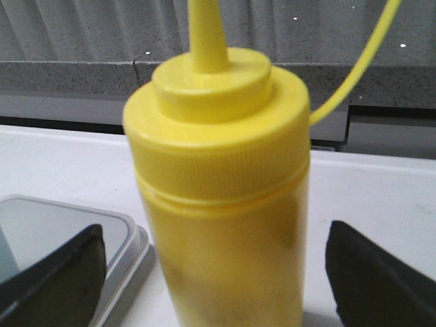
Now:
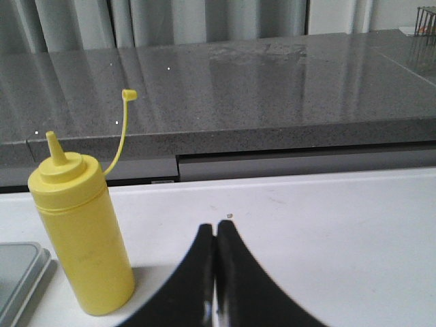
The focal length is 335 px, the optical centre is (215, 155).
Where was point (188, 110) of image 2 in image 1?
hidden
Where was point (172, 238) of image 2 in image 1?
hidden
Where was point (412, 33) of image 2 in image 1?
out of view
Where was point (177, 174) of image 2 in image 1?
[343, 138]
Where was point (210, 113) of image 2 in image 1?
[423, 40]
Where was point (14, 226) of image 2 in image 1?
[107, 179]
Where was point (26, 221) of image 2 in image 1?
[123, 175]
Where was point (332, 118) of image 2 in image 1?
out of view
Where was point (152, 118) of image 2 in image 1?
[318, 43]
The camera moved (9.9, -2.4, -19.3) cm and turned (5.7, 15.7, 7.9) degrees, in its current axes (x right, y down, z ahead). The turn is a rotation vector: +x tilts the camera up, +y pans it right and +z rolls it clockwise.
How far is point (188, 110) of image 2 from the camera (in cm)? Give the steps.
In image 1: hidden, so can't triangulate
Depth ≈ 58.7 cm
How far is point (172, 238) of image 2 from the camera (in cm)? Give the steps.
In image 1: hidden, so can't triangulate
Depth ≈ 45.5 cm
